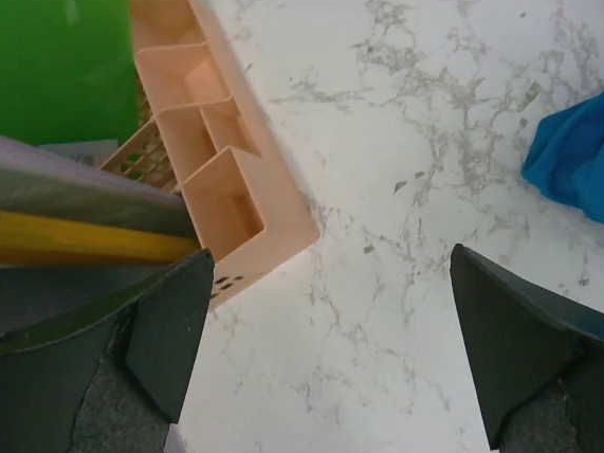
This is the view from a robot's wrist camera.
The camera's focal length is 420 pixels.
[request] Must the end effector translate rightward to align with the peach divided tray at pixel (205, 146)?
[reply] Nope.
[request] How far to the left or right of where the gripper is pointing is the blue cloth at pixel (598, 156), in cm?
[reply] 18.0 centimeters to the right, approximately.
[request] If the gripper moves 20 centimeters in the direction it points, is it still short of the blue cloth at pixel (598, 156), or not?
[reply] Nope.
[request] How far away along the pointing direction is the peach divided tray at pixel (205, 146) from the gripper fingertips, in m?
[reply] Approx. 0.228 meters.
